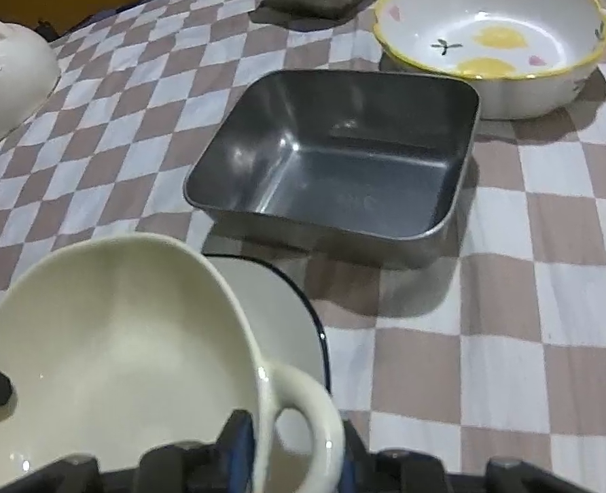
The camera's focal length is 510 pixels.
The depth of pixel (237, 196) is 275 mm.
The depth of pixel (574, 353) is 189 mm.
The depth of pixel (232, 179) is 274 mm.
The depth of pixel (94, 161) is 371 mm.
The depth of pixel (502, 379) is 193 mm.
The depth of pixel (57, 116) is 439 mm.
